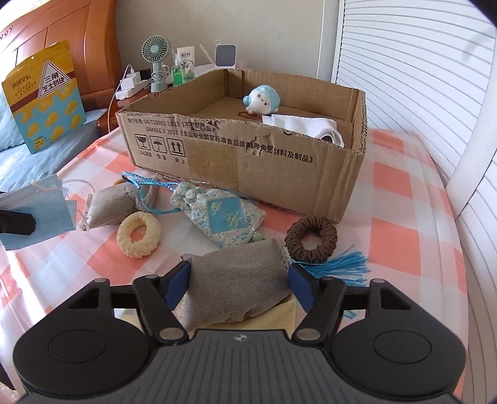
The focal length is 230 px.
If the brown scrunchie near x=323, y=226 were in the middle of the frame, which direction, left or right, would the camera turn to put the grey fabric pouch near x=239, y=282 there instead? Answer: left
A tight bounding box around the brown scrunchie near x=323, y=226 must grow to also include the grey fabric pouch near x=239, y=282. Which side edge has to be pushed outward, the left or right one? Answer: left
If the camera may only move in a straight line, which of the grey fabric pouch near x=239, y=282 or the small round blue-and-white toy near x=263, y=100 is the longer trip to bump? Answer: the small round blue-and-white toy
